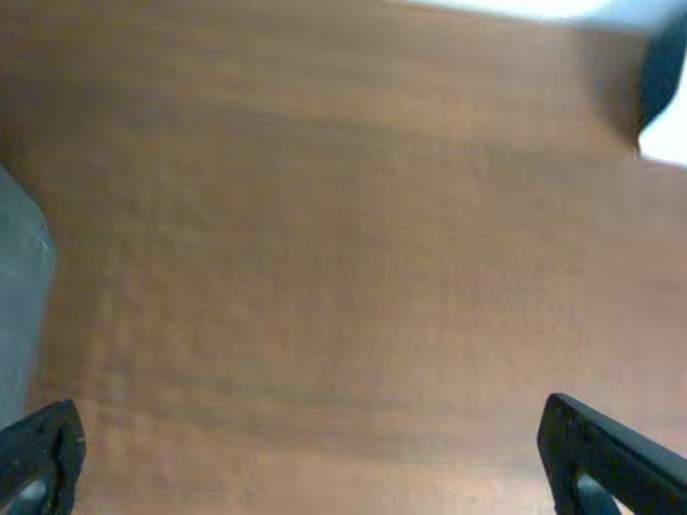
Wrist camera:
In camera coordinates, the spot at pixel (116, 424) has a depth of 0.330 metres.
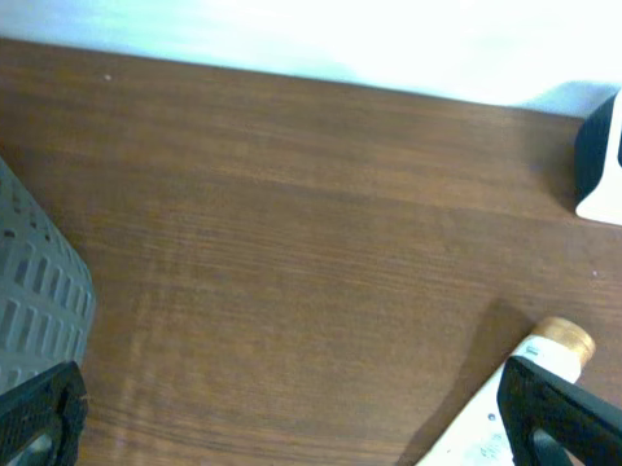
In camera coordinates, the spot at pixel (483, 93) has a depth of 0.515 metres.
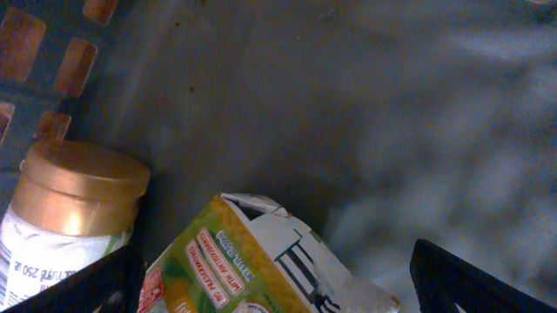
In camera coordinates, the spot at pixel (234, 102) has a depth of 0.133 metres.
